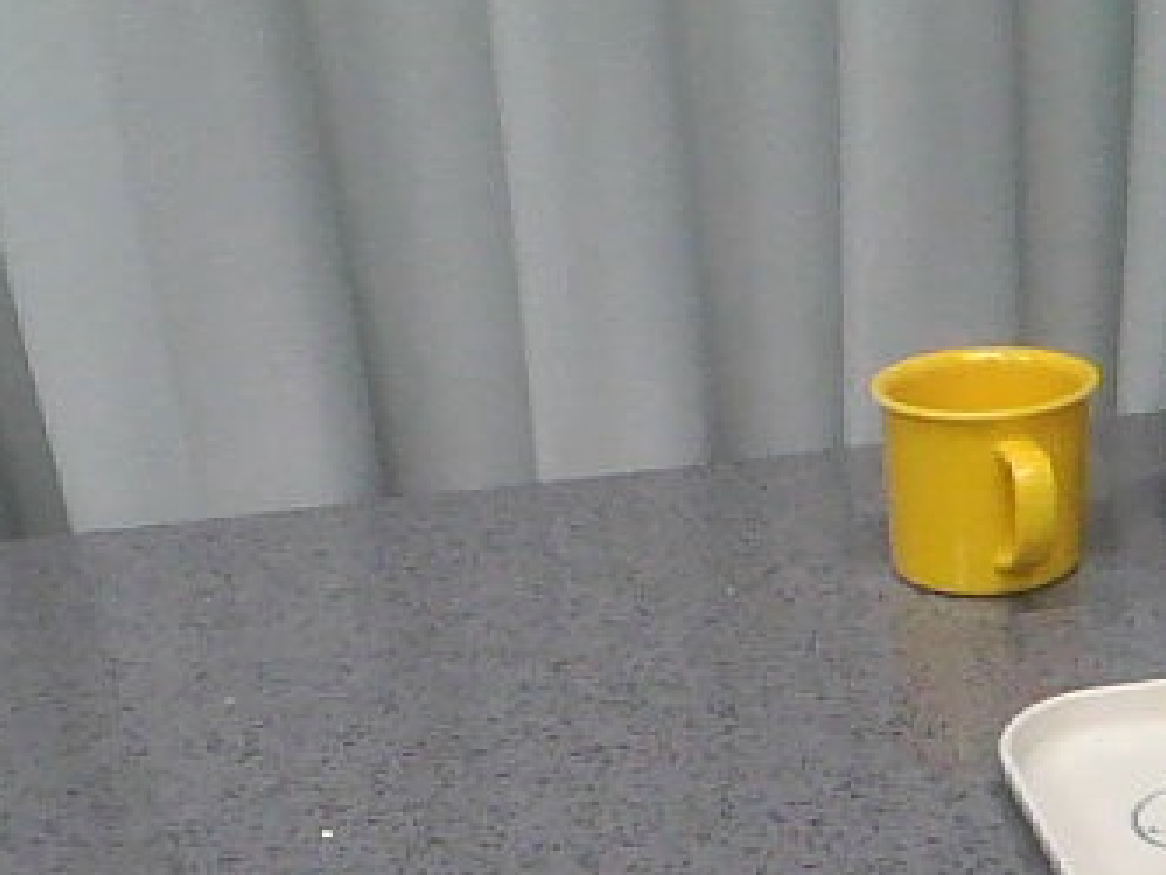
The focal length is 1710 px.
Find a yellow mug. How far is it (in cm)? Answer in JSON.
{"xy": [985, 428], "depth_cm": 55.1}
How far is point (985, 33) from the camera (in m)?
0.680
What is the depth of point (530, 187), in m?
0.681
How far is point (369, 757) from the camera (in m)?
0.517
